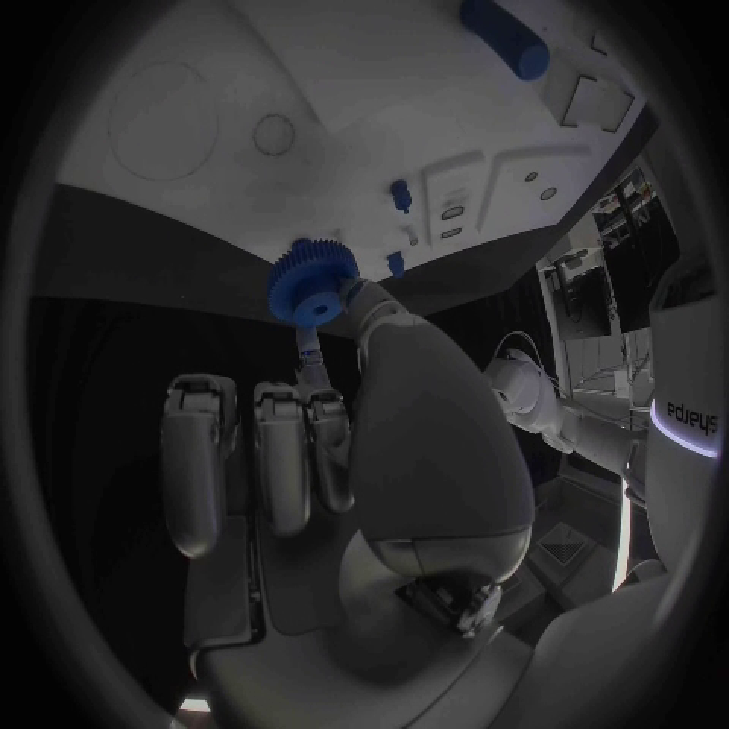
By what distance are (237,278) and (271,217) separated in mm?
96

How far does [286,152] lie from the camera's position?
0.300 ft

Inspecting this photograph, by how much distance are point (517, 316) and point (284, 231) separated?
1.492 metres

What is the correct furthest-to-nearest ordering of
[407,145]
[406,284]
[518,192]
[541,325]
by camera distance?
1. [541,325]
2. [406,284]
3. [518,192]
4. [407,145]

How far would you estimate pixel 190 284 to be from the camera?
0.173 metres

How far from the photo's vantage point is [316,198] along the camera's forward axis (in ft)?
0.440

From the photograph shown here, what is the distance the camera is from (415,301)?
0.488 metres

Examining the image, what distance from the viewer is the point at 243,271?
0.630 feet

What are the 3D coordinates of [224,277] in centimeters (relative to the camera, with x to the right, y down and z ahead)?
(-15.1, -7.7, 18.8)

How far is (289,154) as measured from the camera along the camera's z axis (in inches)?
3.67

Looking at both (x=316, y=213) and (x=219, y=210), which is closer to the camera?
(x=219, y=210)

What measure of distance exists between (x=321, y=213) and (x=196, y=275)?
143 mm

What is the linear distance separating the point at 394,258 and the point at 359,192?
11.0 cm

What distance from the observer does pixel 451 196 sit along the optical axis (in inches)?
5.83

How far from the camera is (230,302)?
0.800 feet

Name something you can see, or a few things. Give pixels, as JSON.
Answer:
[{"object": "gear", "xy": [310, 283]}]

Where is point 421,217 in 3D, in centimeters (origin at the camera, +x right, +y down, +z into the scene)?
(6.3, -12.0, 18.4)

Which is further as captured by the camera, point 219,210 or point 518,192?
point 518,192
